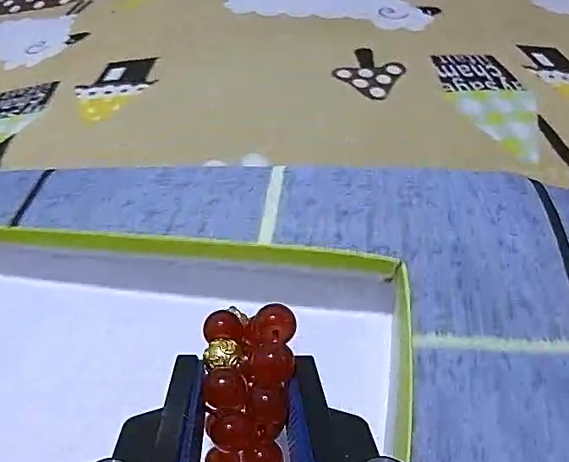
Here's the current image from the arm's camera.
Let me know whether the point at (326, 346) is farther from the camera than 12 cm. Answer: yes
